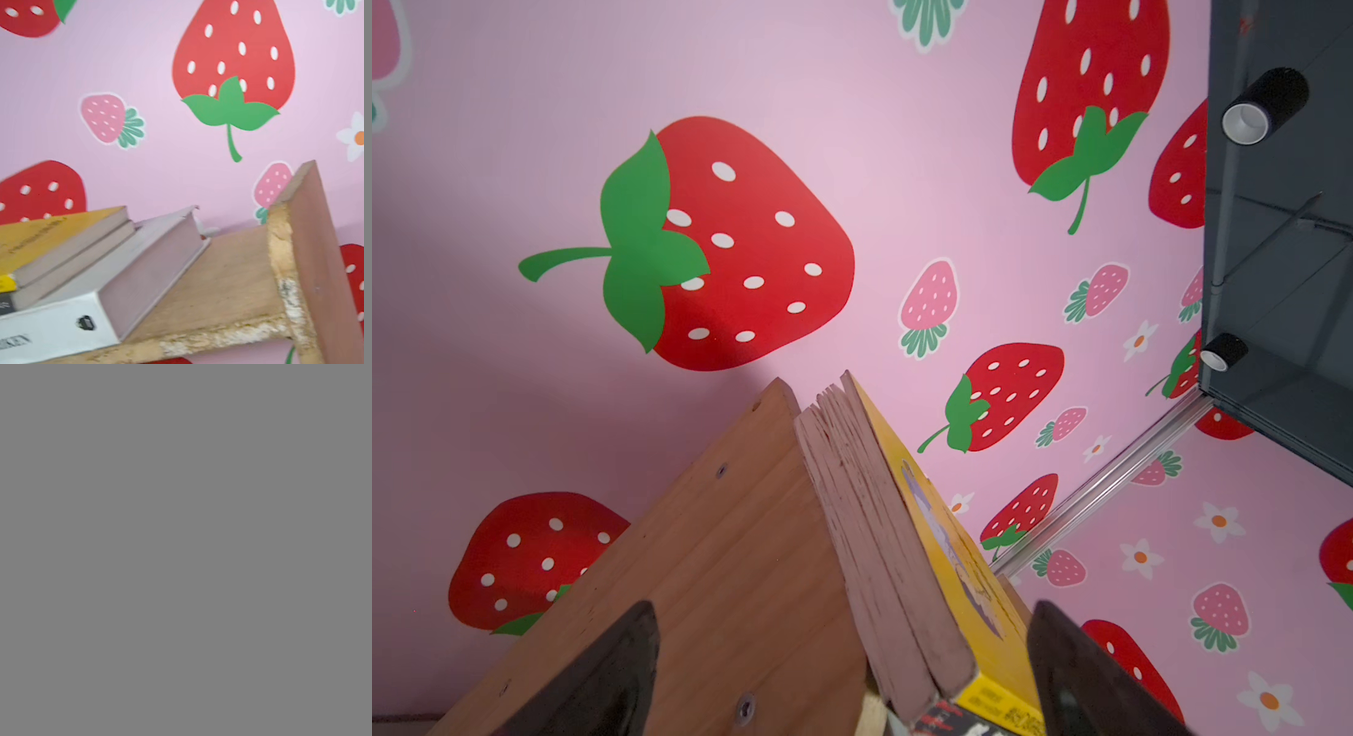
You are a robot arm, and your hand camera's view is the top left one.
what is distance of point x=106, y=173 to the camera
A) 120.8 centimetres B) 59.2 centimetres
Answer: B)
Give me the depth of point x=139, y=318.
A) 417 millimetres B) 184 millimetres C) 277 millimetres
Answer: C)
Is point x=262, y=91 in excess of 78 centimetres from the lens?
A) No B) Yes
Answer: A)
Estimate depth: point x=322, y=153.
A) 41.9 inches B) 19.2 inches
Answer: B)
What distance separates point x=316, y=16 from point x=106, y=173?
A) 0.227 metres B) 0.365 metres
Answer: B)
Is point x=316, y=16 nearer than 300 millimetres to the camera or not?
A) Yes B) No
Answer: B)
